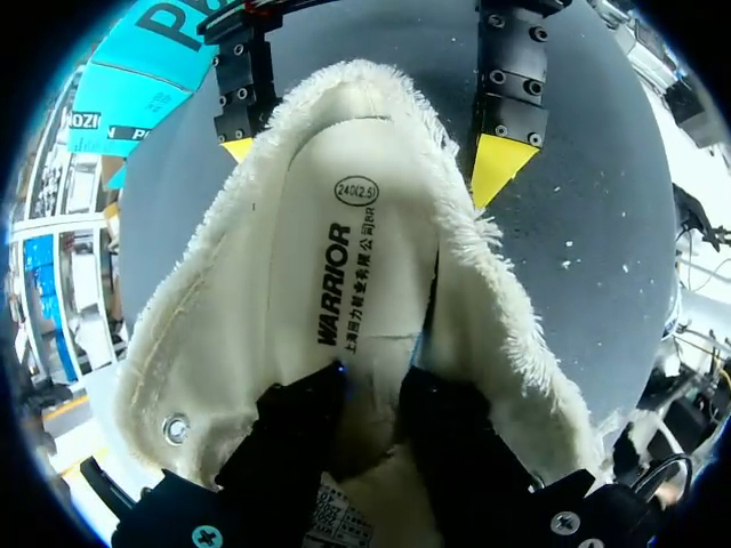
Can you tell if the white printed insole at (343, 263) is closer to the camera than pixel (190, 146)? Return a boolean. true
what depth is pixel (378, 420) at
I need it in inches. 3.7 in
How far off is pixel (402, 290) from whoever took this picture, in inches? 3.7 in
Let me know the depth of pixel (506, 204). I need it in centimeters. 9.0 cm
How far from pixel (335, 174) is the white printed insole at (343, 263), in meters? 0.036 m
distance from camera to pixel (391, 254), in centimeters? 9.2 cm
